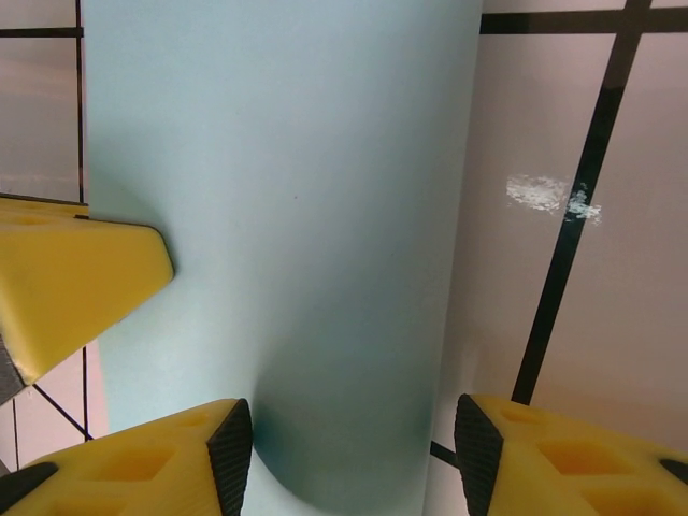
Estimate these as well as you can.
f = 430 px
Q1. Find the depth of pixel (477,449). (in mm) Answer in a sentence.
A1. The camera sees pixel (477,449) at a depth of 80 mm.

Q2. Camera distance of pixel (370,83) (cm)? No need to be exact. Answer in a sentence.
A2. Pixel (370,83) has a depth from the camera of 8 cm.

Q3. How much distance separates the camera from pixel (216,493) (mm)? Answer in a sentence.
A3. Measured from the camera, pixel (216,493) is 74 mm away.

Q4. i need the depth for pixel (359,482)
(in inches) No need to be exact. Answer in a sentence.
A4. Pixel (359,482) has a depth from the camera of 4 in.

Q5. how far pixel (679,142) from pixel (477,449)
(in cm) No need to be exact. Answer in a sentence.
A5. Measured point to point, pixel (679,142) and pixel (477,449) are 7 cm apart.

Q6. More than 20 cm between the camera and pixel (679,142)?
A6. no

